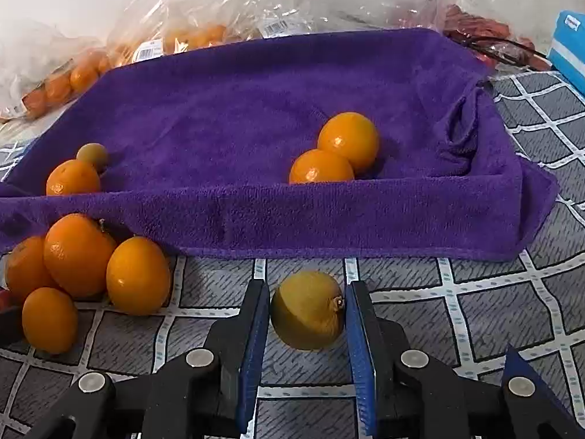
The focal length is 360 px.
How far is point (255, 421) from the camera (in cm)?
11.2
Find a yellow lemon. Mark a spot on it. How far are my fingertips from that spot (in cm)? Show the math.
Where the fingertips would meet: at (309, 298), depth ≈ 12.9 cm
Yellow lemon: at (308, 310), depth ≈ 11.2 cm
Ahead = object depth − fingertip depth = 11.2 − 12.9 = -1.7 cm
Right of the fingertips ≈ -0.1 cm
Down from the fingertips ≈ -0.1 cm
Distance = √(ahead² + right² + down²) = √((-1.7)² + (-0.1)² + (-0.1)²) = 1.7 cm
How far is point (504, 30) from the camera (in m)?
0.295
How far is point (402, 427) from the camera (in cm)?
6.4
